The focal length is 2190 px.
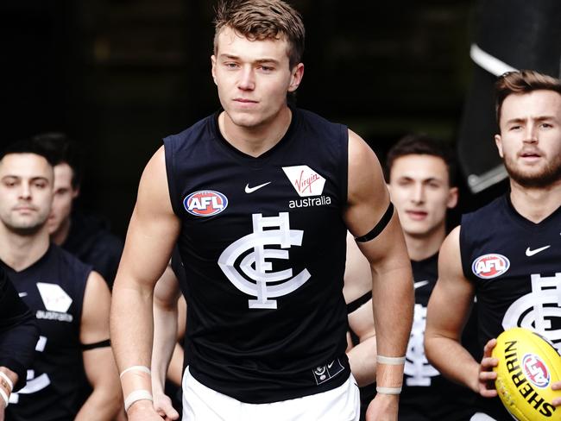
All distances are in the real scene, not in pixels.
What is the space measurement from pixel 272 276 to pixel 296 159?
0.43m

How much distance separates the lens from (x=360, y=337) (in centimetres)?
1009

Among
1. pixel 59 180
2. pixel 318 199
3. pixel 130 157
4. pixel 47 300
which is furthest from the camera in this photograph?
pixel 130 157

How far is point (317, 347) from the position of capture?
8062 mm

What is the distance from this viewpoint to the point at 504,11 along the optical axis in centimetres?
1244

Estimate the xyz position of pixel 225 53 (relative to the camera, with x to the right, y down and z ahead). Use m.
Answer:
(-0.19, -0.55, 7.61)

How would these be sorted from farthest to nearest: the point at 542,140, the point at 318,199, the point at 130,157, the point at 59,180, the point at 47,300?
the point at 130,157
the point at 59,180
the point at 47,300
the point at 542,140
the point at 318,199

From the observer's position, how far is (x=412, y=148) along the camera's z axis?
11953mm

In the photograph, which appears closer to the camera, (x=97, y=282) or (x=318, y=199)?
(x=318, y=199)

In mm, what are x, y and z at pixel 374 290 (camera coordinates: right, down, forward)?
(356, 304, 8312)

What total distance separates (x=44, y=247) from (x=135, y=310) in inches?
134

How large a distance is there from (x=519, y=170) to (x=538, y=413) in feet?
4.11

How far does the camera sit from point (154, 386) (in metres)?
9.26

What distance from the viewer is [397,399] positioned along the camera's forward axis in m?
8.20

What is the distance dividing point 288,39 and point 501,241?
204cm

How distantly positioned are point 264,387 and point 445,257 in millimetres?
1775

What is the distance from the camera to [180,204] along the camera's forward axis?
7.76 m

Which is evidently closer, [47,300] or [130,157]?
[47,300]

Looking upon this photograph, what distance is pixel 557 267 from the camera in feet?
29.9

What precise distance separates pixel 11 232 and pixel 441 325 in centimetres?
260

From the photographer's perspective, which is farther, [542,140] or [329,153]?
[542,140]

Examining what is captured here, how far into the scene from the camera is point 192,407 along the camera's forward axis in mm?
8328

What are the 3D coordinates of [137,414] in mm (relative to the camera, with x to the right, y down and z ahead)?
(-497, 710, 7602)
